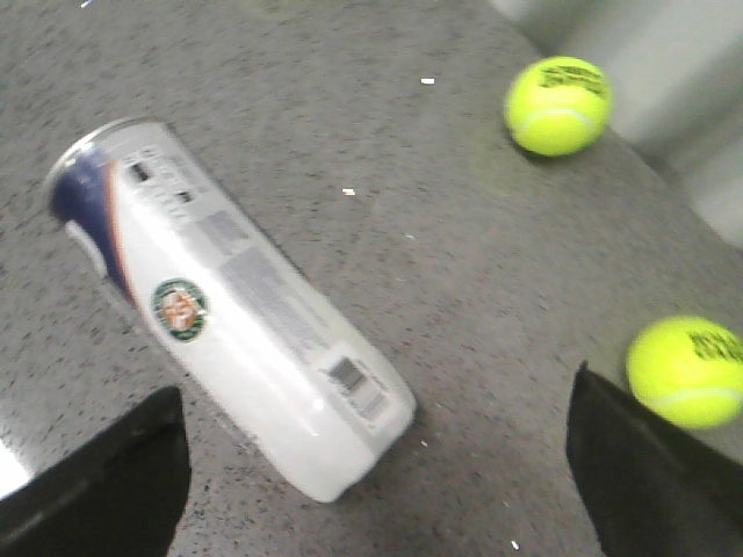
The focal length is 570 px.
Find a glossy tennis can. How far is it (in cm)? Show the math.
Location: (285, 364)
Edges: (78, 142), (375, 461)
Size in the image = sqrt((375 - 78)**2 + (461 - 142)**2) = 436 px
Physical size ~ 20.2 cm
Distance from the camera = focal length * physical size / size in the image = 570 * 20.2 / 436 = 26.4 cm
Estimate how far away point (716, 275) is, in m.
0.431
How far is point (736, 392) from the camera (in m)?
0.327
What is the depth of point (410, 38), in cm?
44.3
